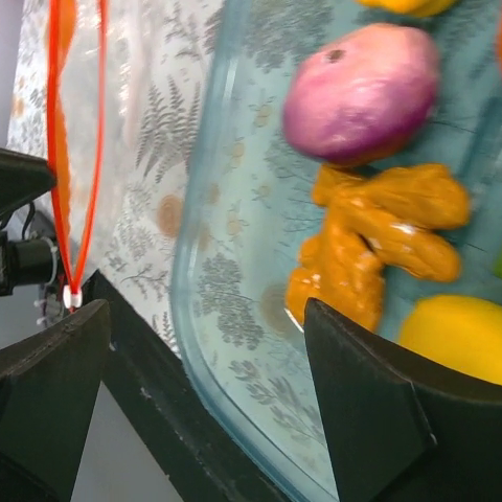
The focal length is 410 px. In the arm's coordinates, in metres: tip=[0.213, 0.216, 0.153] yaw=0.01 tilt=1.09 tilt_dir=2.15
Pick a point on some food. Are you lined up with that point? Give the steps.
Food: at (362, 94)
Where the gripper would land if it went straight down: (351, 287)
Gap right in the image ~ 0.023 m
Gap up in the image ~ 0.089 m
Image right, in the arm's axes = (cos(yaw), sin(yaw)) = (cos(0.01), sin(0.01)) = (1.000, 0.010)
Image up, in the arm's axes = (-sin(yaw), cos(yaw)) = (-0.010, 1.000)
Move = gap right * image right + gap up * image up = 0.023 * (1.000, 0.010) + 0.089 * (-0.010, 1.000) = (0.022, 0.089) m
Goal = tip + move = (0.213, 0.216) + (0.022, 0.089) = (0.235, 0.305) m
Distance to move = sqrt(0.022**2 + 0.089**2) = 0.092 m
Lined up (within 0.02 m)? 0.092 >= 0.02, so no
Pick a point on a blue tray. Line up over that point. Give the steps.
Blue tray: at (250, 213)
Where the gripper would land if it went straight down: (351, 287)
Gap right in the image ~ -0.100 m
Gap up in the image ~ 0.046 m
Image right, in the arm's axes = (cos(yaw), sin(yaw)) = (cos(0.01), sin(0.01)) = (1.000, 0.010)
Image up, in the arm's axes = (-sin(yaw), cos(yaw)) = (-0.010, 1.000)
Move = gap right * image right + gap up * image up = -0.100 * (1.000, 0.010) + 0.046 * (-0.010, 1.000) = (-0.100, 0.045) m
Goal = tip + move = (0.213, 0.216) + (-0.100, 0.045) = (0.113, 0.261) m
Distance to move = sqrt((-0.100)**2 + 0.045**2) = 0.110 m
Lined up already (within 0.02 m)? 0.110 >= 0.02, so no
